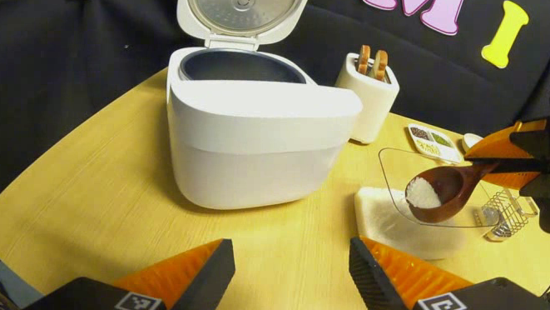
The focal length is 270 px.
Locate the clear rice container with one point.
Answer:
(395, 217)

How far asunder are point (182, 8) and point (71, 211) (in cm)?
40.3

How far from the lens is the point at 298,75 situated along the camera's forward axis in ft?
1.418

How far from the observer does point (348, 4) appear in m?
0.639

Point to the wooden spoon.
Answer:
[449,190]

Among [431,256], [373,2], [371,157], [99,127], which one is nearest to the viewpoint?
[431,256]

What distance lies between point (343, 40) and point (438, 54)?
341 mm

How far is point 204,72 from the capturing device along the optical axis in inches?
16.66

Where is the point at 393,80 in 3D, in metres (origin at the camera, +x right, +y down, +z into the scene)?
(0.269, -0.186, 0.536)

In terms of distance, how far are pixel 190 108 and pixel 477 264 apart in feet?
1.733

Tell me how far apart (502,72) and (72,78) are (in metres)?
1.572

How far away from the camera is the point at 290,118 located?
256 mm

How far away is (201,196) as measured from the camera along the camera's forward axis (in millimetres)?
319

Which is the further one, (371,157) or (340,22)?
(340,22)

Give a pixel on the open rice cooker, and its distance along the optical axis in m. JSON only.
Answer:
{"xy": [254, 138], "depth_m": 0.262}

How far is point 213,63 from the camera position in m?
0.434

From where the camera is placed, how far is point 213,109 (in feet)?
0.762

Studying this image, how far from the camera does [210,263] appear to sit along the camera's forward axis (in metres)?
0.124

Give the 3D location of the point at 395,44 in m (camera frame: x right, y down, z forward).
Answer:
(0.377, -0.383, 0.702)

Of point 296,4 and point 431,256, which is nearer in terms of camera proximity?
point 431,256
